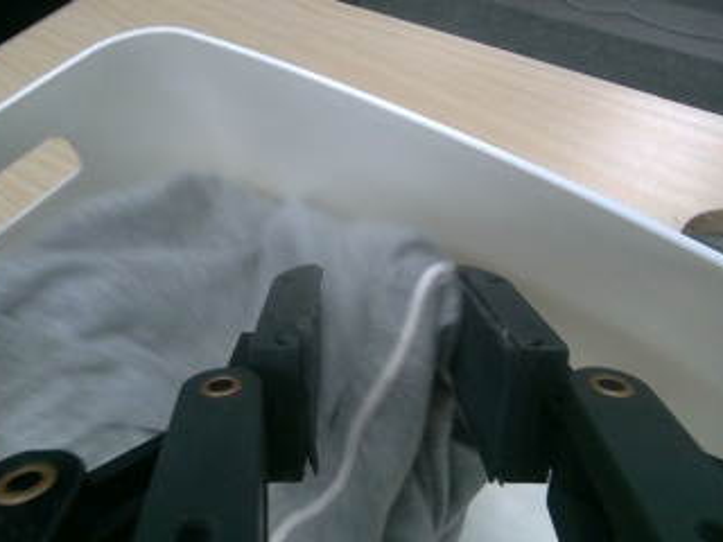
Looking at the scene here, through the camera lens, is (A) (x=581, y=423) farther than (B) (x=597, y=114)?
No

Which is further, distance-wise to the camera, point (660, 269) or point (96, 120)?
point (96, 120)

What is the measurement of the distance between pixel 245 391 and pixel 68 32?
477 millimetres

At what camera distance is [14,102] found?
0.642 ft

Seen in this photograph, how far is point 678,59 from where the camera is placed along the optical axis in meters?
1.304

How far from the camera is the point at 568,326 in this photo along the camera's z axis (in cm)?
17.0

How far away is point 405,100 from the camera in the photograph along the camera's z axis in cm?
31.4

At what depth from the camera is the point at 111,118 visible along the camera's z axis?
230 millimetres

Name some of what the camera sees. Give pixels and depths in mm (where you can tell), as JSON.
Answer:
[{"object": "garment", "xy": [120, 296], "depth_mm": 158}, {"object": "white drawstring", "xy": [394, 364]}]

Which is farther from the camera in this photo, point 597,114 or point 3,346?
point 597,114

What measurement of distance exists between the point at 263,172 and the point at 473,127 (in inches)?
5.12

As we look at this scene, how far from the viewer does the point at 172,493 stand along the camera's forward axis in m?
0.048

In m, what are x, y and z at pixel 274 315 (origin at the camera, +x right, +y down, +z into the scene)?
(-0.015, 0.008, 0.085)

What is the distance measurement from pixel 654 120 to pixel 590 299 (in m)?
0.173

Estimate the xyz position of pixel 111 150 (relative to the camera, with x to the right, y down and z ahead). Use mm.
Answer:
(-124, -60, 237)

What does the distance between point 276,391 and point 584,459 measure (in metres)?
0.042

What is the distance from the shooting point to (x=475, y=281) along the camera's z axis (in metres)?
0.100

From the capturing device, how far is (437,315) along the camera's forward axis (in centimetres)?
9.8
